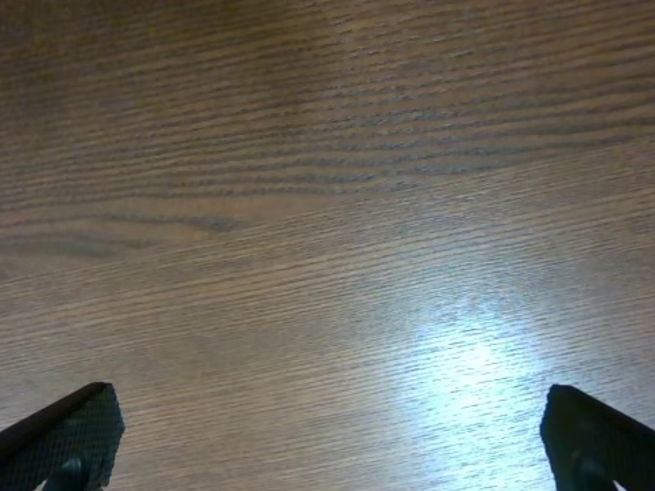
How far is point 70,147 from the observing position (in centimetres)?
17.0

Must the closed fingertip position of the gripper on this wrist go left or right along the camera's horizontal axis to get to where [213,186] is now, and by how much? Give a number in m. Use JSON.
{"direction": "left", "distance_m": 0.045}

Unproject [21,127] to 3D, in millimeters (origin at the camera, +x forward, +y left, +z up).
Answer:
(167, 117, 45)

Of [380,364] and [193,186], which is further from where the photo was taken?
[380,364]

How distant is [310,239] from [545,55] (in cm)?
11.8

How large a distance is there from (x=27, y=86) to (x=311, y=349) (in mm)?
154

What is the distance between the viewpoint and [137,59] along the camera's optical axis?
0.535 feet

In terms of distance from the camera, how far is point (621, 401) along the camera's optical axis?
216 mm

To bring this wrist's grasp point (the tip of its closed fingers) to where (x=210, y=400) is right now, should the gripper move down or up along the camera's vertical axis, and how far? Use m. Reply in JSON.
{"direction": "down", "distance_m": 0.037}

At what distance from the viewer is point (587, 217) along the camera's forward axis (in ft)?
0.62

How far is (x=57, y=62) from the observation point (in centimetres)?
16.2

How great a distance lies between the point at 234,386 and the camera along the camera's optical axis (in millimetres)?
203

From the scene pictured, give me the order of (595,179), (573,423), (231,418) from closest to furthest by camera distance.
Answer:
1. (573,423)
2. (595,179)
3. (231,418)

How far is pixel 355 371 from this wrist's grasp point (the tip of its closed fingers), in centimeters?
11.2

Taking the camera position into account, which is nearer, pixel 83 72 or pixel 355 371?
pixel 83 72

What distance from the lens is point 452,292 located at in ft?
0.64

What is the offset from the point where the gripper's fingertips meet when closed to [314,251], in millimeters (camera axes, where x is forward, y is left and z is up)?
(92, 5, 32)

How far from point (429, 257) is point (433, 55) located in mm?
81

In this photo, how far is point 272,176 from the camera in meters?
0.18

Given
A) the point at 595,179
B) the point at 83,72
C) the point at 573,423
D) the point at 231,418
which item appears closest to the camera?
the point at 573,423

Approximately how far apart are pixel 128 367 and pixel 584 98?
0.22m

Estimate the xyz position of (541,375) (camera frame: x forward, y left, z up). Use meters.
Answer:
(0.210, -0.102, -0.062)

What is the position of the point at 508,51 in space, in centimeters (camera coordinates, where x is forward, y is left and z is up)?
(17.0, -7.0, 7.5)

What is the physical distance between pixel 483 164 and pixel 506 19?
0.180 feet

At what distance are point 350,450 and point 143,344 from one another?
0.361 feet

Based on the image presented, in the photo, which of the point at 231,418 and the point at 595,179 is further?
the point at 231,418

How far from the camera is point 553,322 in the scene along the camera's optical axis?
0.20m
